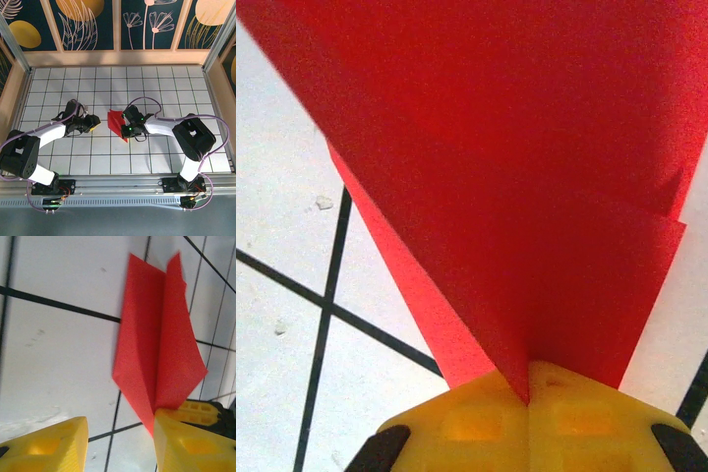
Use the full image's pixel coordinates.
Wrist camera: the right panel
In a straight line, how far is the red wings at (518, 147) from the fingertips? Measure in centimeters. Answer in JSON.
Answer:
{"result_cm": 5.5}
